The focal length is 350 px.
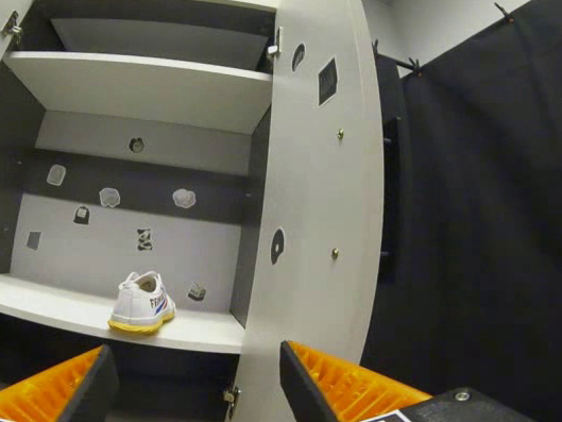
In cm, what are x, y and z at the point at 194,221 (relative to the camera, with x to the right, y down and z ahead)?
(-18.7, 2.7, 72.6)

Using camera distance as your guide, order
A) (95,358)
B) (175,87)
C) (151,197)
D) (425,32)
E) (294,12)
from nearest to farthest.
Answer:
(95,358), (294,12), (175,87), (151,197), (425,32)

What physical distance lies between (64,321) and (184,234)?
36.8 centimetres

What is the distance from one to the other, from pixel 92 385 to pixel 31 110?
2.408 ft

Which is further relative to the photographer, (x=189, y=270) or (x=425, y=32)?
(x=425, y=32)

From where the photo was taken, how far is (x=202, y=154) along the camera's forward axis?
749 millimetres

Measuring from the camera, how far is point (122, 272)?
0.67 meters

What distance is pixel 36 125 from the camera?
23.94 inches

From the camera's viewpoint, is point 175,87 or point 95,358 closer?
point 95,358

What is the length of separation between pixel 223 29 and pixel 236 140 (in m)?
0.29

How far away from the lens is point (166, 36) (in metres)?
0.61

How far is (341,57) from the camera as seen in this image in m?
0.26

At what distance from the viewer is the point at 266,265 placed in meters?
0.41

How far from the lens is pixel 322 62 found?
0.30 meters

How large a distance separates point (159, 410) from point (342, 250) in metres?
0.49

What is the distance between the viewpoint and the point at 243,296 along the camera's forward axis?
2.006 feet

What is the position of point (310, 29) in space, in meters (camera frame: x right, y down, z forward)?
(0.046, -0.229, 0.337)

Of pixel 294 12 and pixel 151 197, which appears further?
pixel 151 197

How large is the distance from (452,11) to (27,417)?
2.17 metres

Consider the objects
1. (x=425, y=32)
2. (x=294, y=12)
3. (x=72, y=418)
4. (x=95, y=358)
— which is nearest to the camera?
(x=72, y=418)

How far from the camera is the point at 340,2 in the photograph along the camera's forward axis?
0.849 ft

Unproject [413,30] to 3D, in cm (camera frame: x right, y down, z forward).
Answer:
(92.6, -122.7, 176.2)

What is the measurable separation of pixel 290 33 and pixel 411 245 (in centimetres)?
84.9
